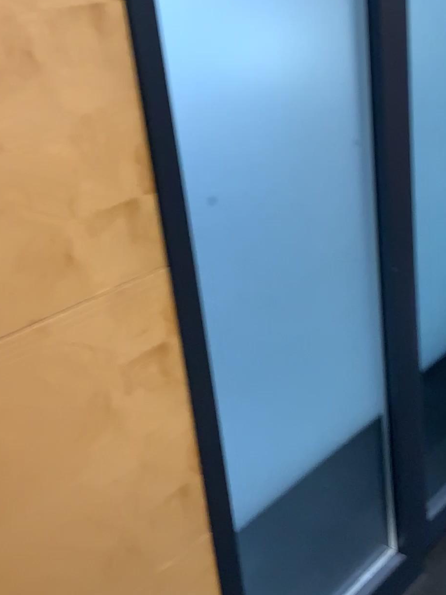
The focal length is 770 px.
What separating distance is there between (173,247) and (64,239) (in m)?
0.18

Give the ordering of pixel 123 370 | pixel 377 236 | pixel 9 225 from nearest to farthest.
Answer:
pixel 9 225
pixel 123 370
pixel 377 236

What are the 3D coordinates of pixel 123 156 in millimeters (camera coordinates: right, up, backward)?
(-139, 196, -1069)

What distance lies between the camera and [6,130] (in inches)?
36.9

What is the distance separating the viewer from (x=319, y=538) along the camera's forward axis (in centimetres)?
215

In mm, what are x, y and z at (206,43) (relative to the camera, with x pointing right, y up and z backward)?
(-25, 383, -1152)

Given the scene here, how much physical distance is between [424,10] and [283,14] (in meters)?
0.46

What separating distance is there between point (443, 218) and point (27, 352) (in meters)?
1.11

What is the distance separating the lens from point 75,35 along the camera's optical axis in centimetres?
98

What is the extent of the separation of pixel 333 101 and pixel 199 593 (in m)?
0.91

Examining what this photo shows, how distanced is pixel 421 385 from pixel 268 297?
0.66 meters

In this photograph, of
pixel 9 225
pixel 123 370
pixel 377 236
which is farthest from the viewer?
pixel 377 236

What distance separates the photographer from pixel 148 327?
1163 mm

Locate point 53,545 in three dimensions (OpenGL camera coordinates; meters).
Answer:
(-0.24, -0.35, -1.12)

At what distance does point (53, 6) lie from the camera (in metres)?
0.95

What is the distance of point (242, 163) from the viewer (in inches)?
49.8

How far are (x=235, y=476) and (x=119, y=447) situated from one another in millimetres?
317

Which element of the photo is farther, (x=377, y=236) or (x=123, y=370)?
(x=377, y=236)

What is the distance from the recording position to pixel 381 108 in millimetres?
1491

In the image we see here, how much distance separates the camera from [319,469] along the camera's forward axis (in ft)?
7.37

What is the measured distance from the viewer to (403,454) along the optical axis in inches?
71.1
